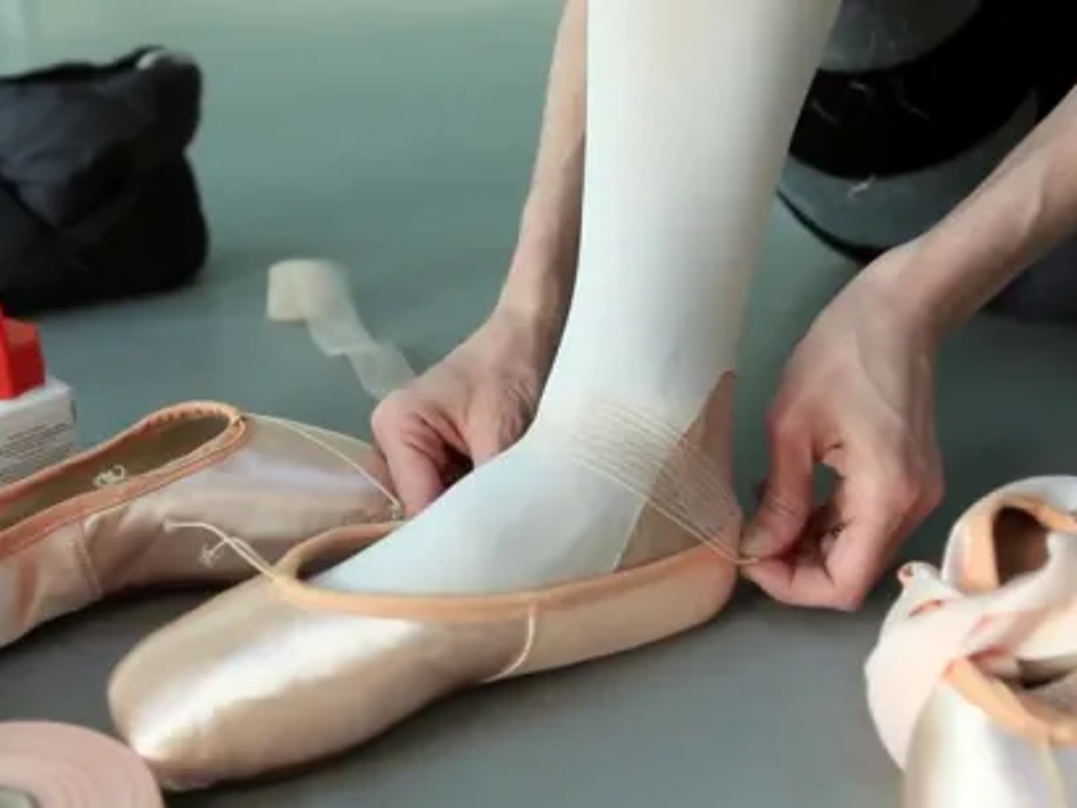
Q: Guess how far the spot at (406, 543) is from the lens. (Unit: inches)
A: About 39.7 inches
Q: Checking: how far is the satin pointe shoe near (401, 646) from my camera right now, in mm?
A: About 984 millimeters
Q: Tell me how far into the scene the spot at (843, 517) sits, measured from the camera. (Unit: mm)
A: About 1059 millimeters
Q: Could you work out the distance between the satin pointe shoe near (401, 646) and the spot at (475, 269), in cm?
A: About 52.7 centimeters
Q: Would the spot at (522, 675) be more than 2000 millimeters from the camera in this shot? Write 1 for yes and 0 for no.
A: 0
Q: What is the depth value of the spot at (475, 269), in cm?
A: About 148.8 centimeters
